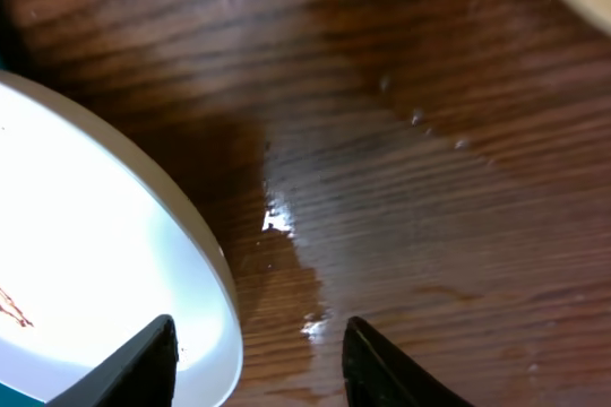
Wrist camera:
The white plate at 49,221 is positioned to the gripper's left.
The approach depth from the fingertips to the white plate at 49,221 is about 6.9 centimetres.
